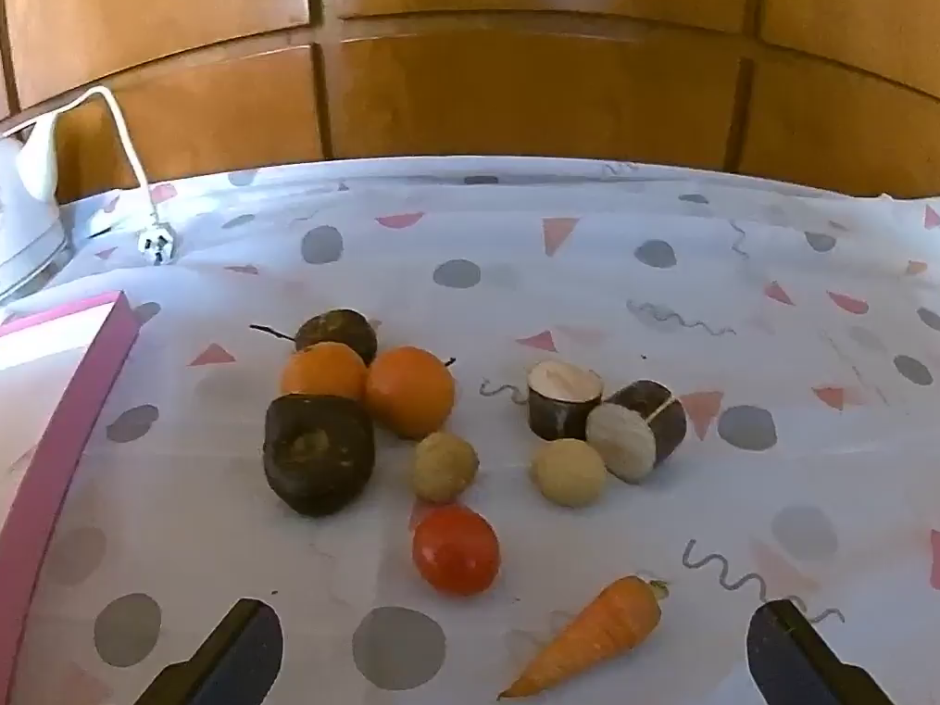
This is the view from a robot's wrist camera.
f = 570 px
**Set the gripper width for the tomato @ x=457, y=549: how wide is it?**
1 inch

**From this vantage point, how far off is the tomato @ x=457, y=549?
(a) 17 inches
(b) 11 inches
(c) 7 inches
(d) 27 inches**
(c)

